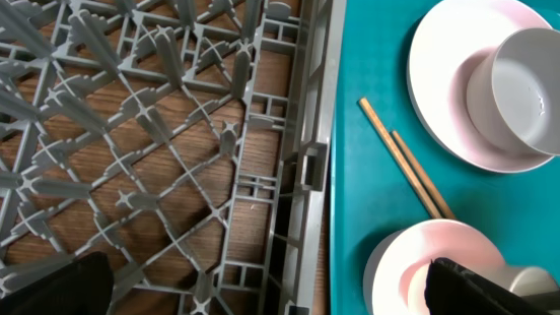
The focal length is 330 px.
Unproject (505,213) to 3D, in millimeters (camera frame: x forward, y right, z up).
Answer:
(328, 222, -55)

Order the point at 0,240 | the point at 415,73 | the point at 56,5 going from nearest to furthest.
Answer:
the point at 0,240 < the point at 56,5 < the point at 415,73

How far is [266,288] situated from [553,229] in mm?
296

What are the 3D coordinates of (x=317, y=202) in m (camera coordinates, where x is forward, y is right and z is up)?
(0.195, 0.022, -0.027)

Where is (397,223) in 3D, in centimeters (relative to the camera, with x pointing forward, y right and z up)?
(30.7, 10.8, -6.0)

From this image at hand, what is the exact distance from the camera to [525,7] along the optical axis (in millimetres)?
341

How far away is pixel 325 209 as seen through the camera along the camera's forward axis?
0.292m

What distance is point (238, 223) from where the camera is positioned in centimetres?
28.0

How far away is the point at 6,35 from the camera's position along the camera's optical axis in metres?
0.255

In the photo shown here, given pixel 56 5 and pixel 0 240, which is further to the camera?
pixel 56 5

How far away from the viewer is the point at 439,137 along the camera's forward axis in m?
0.309

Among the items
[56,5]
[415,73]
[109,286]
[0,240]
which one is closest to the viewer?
[109,286]

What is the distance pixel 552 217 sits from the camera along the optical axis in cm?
33.8

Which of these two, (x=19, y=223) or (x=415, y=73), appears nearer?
(x=19, y=223)

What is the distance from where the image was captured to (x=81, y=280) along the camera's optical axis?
0.079 meters

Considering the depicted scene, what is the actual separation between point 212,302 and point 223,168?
109mm

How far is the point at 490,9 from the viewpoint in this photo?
34.3 cm

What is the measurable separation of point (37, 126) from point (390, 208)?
30.6 centimetres

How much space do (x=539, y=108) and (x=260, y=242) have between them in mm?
317

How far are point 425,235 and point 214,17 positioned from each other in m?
0.262

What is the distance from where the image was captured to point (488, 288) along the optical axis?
0.246 ft

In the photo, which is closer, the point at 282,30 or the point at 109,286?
the point at 109,286

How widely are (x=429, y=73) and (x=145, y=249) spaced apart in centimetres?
30.8
